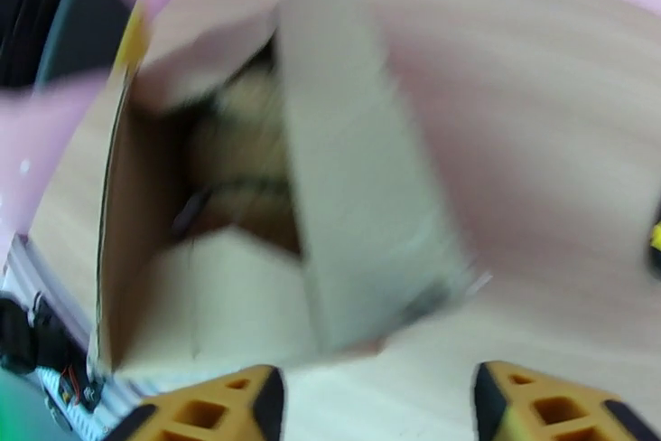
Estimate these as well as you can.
- distance, fingertips to the tan plush toy at (x=237, y=142): 22 centimeters
- the box at (x=217, y=298) side-to-side offset: 8 centimeters left
- fingertip plane to the box at (x=217, y=298): 7 centimeters
